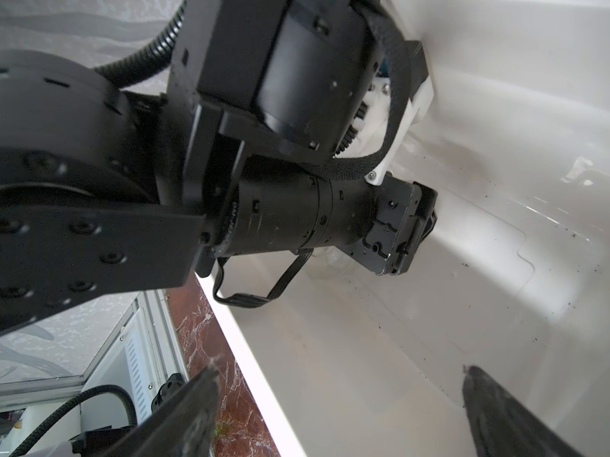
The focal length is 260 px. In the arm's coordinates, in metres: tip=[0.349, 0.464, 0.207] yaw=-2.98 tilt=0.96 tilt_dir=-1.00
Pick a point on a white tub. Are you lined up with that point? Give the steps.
White tub: at (557, 286)
Spot straight below the gripper: (434, 354)
Gap right in the picture ≈ 0.108 m
Gap up in the picture ≈ 0.050 m
Picture right, in the arm's axes = (cos(yaw), sin(yaw)) = (cos(-2.98), sin(-2.98)) = (-0.987, -0.161)
Picture up, in the arm's axes = (-sin(yaw), cos(yaw)) = (0.161, -0.987)
Move = gap right × picture right + gap up × picture up = 0.108 × (-0.987, -0.161) + 0.050 × (0.161, -0.987) = (-0.099, -0.067) m
New position = tip + move = (0.349, 0.464) + (-0.099, -0.067) = (0.250, 0.397) m
Distance to move = √((-0.099)² + (-0.067)²) = 0.120 m
Lined up (within 0.02 m)? 0.120 ≥ 0.02, so no
